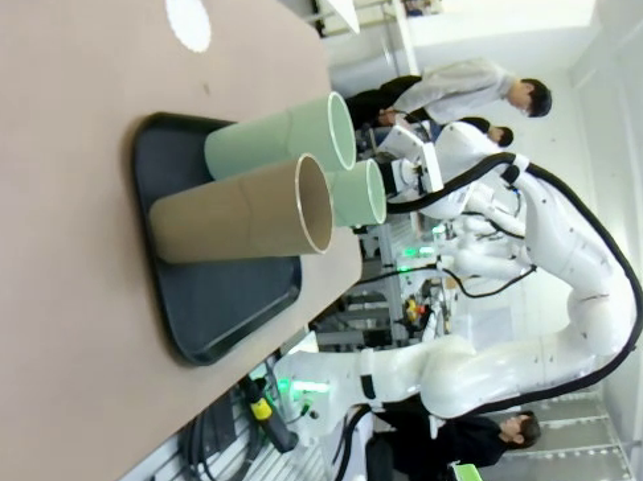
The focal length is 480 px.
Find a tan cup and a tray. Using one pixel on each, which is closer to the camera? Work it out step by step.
Tan cup: pixel (271, 210), depth ≈ 37.4 cm
Tray: pixel (212, 303), depth ≈ 52.8 cm
Depths: 37.4 < 52.8
Answer: tan cup
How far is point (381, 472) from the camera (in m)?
2.469
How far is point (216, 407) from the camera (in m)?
0.744
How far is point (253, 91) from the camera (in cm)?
66.7
